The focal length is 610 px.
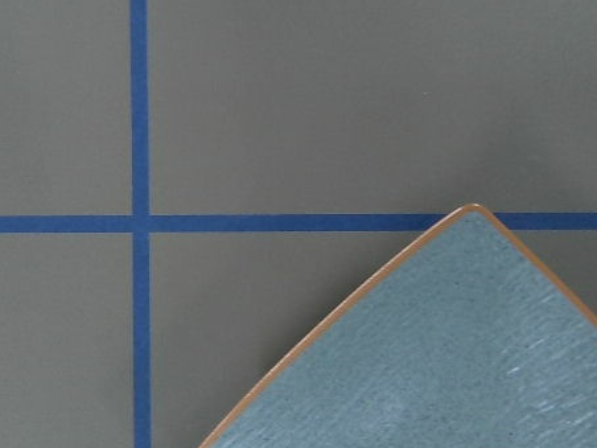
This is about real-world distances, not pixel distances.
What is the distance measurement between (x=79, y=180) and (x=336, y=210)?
0.504 feet

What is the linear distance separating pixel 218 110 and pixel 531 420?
0.786ft

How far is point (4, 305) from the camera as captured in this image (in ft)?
1.166

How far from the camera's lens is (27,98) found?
35.4 centimetres

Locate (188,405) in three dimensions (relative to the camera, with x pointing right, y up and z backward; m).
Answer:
(-0.065, -0.107, -0.362)

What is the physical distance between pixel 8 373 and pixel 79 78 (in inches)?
7.13

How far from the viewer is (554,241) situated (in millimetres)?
371

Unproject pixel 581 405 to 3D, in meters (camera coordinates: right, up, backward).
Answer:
(0.142, -0.091, -0.322)

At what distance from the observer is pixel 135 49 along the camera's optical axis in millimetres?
357

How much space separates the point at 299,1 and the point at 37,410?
11.36 inches

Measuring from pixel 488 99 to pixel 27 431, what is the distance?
13.25 inches

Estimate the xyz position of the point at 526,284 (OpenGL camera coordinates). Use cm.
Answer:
(11.2, -3.0, -31.2)

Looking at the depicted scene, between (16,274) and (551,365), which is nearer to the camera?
(551,365)

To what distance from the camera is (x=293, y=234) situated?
36.4 centimetres

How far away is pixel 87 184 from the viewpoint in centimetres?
35.7

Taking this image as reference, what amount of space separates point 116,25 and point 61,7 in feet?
0.116

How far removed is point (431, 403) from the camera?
32.6 cm

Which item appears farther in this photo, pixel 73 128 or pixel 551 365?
pixel 73 128

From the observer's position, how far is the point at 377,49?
1.197 feet

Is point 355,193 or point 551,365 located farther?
point 355,193

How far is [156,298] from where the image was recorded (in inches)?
14.18
